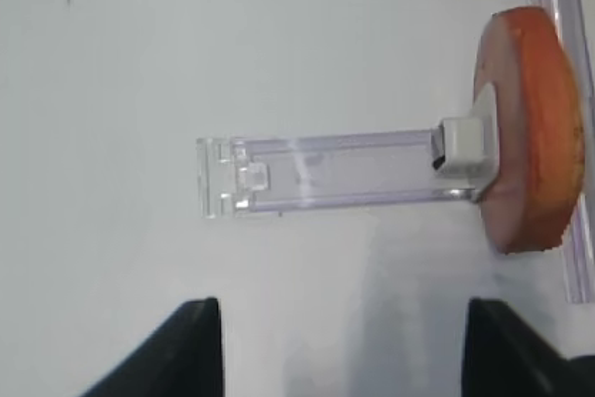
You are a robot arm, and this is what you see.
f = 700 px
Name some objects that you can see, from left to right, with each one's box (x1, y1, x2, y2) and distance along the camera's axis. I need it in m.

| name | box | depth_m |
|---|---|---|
| clear plastic rail | [197, 130, 477, 218] | 0.324 |
| white plastic block | [432, 84, 499, 200] | 0.282 |
| orange round disc | [475, 7, 585, 253] | 0.237 |

